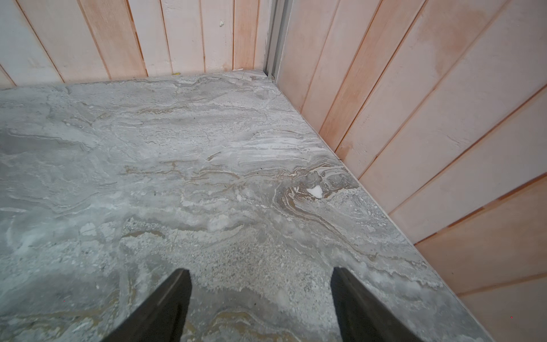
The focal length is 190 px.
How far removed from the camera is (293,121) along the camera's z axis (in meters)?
0.352

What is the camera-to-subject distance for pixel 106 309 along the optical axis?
6.04 inches

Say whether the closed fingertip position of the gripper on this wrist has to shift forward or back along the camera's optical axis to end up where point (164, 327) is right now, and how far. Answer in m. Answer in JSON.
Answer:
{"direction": "back", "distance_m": 0.021}

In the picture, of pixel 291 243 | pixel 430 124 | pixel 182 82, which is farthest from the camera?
pixel 182 82

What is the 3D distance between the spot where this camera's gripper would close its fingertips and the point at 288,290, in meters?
0.107

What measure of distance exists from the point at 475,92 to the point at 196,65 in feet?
1.387

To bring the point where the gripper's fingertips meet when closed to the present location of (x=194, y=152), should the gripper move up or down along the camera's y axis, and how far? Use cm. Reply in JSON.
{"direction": "up", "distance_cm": 7.2}

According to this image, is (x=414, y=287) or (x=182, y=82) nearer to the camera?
(x=414, y=287)

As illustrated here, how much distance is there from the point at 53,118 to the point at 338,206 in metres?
0.412

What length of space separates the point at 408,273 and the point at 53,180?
0.404m

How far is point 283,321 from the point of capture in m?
0.166

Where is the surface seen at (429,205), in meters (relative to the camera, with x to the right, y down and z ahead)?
(0.223, 0.046, 0.255)

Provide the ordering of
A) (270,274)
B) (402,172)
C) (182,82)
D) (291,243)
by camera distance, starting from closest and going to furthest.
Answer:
(270,274) → (291,243) → (402,172) → (182,82)

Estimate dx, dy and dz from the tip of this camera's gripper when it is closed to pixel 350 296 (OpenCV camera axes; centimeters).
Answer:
(3.5, -0.3, -1.8)

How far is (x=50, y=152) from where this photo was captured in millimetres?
235

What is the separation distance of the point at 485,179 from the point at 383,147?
0.111 m

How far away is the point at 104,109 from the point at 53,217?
0.174 meters

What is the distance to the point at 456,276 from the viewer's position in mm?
246

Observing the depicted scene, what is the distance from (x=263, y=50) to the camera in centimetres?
42.7

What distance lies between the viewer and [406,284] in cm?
20.2

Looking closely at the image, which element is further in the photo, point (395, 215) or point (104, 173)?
point (395, 215)

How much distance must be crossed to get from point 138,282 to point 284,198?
0.167 meters

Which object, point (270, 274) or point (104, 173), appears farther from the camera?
point (104, 173)

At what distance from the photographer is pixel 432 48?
218 millimetres

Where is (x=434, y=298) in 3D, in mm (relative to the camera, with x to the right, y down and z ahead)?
(176, 124, 196)

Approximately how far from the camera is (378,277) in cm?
20.1

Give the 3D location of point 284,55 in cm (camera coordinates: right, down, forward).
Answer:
(4.9, -24.5, 44.2)
